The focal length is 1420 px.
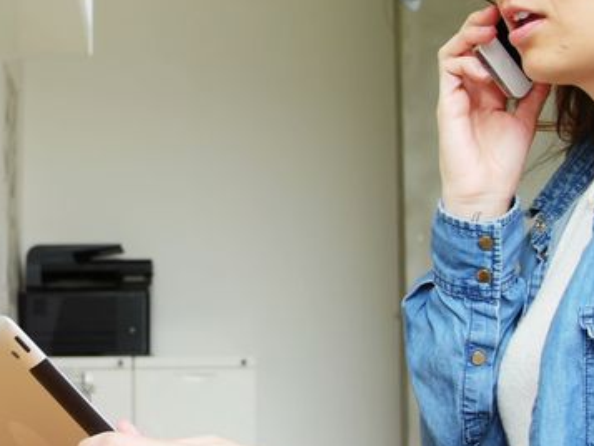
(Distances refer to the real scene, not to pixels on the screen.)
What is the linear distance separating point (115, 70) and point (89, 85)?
0.12 m

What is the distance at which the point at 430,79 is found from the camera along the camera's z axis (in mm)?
4529

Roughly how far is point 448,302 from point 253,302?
400cm

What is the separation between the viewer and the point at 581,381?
120 cm

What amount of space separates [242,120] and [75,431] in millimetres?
4589

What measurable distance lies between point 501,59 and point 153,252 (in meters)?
3.93

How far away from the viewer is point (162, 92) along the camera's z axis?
18.3 ft

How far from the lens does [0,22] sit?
8.96 feet

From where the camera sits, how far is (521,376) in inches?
53.0

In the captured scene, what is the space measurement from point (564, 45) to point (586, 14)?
0.11 feet

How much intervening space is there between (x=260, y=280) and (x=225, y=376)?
0.62 m

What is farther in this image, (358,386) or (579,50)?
(358,386)

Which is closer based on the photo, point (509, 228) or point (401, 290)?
point (509, 228)

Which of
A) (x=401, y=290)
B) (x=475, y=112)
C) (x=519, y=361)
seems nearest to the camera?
(x=519, y=361)

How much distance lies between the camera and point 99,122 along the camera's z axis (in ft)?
18.2

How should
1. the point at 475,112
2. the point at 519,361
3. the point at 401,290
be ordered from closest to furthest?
1. the point at 519,361
2. the point at 475,112
3. the point at 401,290

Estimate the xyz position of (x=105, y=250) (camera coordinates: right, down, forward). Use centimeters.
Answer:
(-71, 10, 522)

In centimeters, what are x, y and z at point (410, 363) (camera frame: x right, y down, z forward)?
(12, 15, 153)

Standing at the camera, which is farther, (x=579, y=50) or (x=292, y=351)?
(x=292, y=351)

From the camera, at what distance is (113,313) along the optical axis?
202 inches

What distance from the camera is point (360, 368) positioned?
5.47 metres

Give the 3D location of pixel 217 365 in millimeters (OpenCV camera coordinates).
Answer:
(-281, 498, 4983)

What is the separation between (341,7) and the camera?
5657 mm
